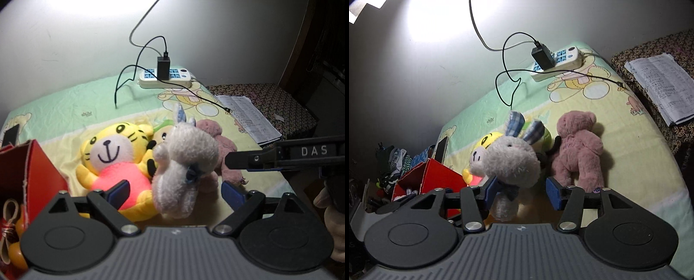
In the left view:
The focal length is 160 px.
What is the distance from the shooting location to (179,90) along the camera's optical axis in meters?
0.492

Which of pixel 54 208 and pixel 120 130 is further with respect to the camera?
pixel 120 130

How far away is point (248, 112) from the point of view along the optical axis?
0.665 meters

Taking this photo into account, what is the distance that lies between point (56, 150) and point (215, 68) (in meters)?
0.746

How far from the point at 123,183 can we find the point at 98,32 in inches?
20.40

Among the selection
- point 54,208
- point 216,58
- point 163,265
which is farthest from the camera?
point 216,58

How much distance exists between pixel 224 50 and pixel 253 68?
0.295 m

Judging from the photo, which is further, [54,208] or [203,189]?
[203,189]

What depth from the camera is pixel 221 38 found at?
0.600m

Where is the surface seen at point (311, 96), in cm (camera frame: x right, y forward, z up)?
(197.8, 167.8, 68.9)

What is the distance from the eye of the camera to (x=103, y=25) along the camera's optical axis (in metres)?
0.372

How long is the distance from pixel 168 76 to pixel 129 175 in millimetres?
349

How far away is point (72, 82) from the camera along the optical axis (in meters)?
0.462

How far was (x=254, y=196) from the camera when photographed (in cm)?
8.9

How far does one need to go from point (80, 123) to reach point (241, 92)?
786mm

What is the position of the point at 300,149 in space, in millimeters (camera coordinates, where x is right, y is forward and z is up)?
(84, 86, -5)

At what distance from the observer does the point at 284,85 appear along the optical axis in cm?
102.4

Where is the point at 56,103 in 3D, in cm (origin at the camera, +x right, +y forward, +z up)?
(-39.7, 40.1, 13.0)

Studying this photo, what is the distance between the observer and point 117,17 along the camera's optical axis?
14.74 inches

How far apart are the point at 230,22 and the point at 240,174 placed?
26.57 inches

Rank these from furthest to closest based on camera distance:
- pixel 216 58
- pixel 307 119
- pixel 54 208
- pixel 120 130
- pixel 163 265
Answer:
pixel 307 119
pixel 216 58
pixel 120 130
pixel 54 208
pixel 163 265

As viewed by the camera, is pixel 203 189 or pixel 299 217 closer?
pixel 299 217

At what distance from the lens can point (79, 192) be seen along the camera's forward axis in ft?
0.787
